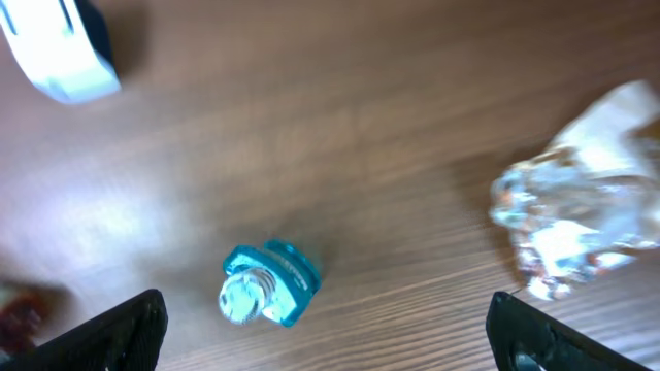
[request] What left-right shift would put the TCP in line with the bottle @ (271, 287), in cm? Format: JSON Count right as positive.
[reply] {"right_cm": -4.0}
